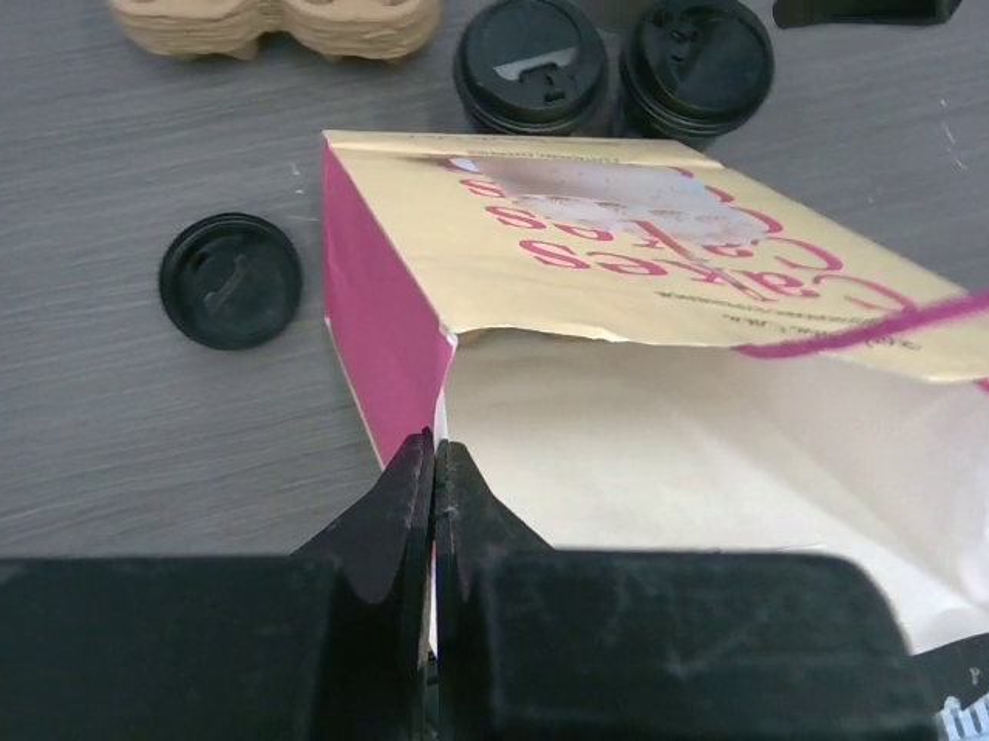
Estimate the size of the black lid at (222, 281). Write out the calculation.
Actual size ≈ 8.9 cm
Edges: (159, 281), (300, 281)
Size in pixels = 300 - 159 = 141 px
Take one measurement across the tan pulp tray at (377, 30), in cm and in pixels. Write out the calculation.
Actual size ≈ 19.8 cm
Edges: (125, 30), (435, 30)
Size in pixels = 435 - 125 = 310 px
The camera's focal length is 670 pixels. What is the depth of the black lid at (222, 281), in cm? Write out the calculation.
Depth = focal length * actual size / size in pixels = 670 * 8.9 / 141 = 42.3 cm
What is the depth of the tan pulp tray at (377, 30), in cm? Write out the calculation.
Depth = focal length * actual size / size in pixels = 670 * 19.8 / 310 = 42.8 cm
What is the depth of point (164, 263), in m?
0.431
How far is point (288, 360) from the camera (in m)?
0.442
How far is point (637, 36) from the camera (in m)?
0.383
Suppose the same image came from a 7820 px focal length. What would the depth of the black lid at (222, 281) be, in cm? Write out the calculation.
Depth = focal length * actual size / size in pixels = 7820 * 8.9 / 141 = 493.6 cm
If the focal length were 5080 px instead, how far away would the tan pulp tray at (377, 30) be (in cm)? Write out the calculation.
Depth = focal length * actual size / size in pixels = 5080 * 19.8 / 310 = 324.5 cm
